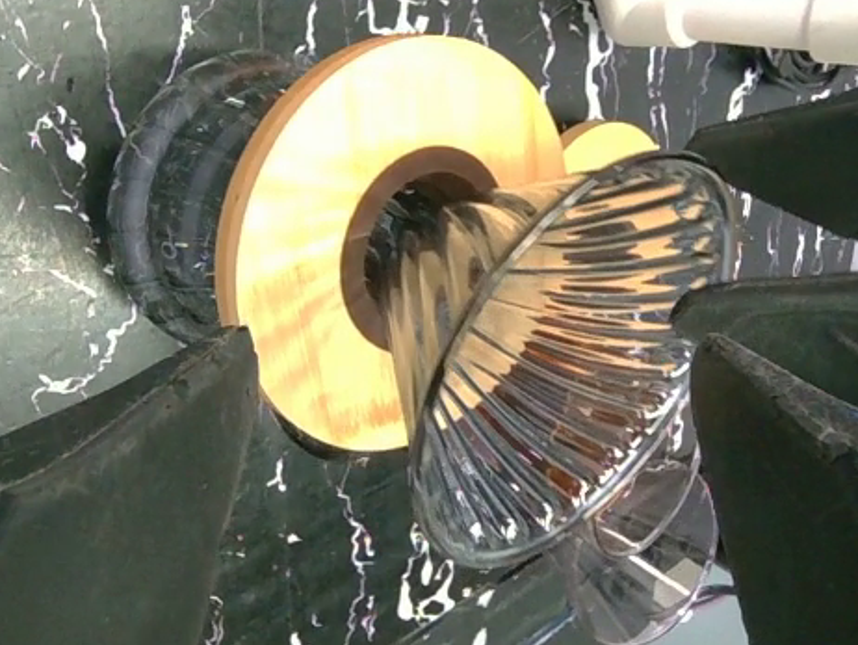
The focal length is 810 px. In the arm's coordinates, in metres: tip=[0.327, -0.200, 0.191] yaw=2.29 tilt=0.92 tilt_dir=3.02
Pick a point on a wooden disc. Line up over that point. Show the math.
Wooden disc: at (418, 110)
Spot straight below the gripper: (277, 257)
Error right in the picture ≈ 0.044 m
Error up in the picture ≈ 0.031 m
Picture right, in the arm's axes = (cos(yaw), sin(yaw)) = (cos(2.29), sin(2.29)) = (-0.659, 0.752)
Picture up, in the arm's axes = (-sin(yaw), cos(yaw)) = (-0.752, -0.659)
Move = error right × picture right + error up × picture up = 0.044 × (-0.659, 0.752) + 0.031 × (-0.752, -0.659) = (-0.052, 0.013) m
Goal = tip + move = (0.327, -0.200) + (-0.052, 0.013) = (0.275, -0.187) m
Distance to move = √((-0.052)² + 0.013²) = 0.054 m
Already lined up (within 0.02 m)? 0.054 ≥ 0.02, so no
